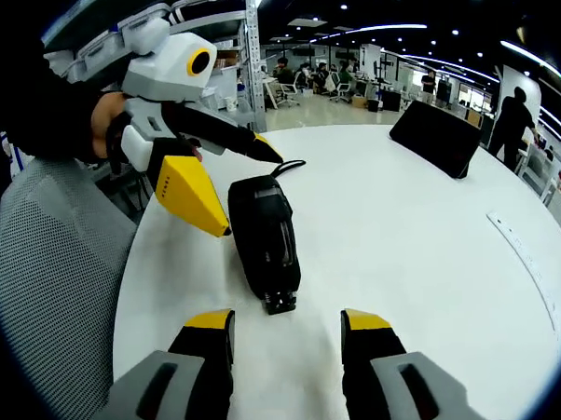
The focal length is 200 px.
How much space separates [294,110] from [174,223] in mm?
3963

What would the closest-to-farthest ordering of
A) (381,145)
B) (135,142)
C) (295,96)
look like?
(135,142) → (381,145) → (295,96)

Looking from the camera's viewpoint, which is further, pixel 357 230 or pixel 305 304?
pixel 357 230

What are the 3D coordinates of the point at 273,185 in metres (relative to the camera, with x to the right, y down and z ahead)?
(-0.005, -0.018, 0.148)

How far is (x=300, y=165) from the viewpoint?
33.7 centimetres

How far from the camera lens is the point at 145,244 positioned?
0.223 m

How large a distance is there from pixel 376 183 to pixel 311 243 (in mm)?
161

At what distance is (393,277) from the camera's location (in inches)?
6.47

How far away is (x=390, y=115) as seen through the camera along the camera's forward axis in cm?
346.8

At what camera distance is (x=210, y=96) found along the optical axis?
903 millimetres

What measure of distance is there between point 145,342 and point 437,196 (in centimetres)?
44.1

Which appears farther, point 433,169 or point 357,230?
point 433,169

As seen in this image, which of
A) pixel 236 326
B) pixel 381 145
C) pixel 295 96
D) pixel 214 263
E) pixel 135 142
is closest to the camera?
pixel 135 142

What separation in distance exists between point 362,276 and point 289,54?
610.7cm

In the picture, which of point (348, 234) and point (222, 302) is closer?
point (222, 302)

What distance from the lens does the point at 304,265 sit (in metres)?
0.187

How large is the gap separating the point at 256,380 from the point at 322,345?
0.060 meters

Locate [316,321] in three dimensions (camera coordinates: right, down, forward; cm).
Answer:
(3.0, 9.2, 14.3)

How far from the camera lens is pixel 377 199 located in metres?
0.255

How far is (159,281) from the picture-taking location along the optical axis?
0.179 m

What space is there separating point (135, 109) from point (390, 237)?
0.272 m

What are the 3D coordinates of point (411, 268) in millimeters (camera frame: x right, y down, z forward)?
(137, 60, 168)

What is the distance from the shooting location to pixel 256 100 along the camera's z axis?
2.778ft
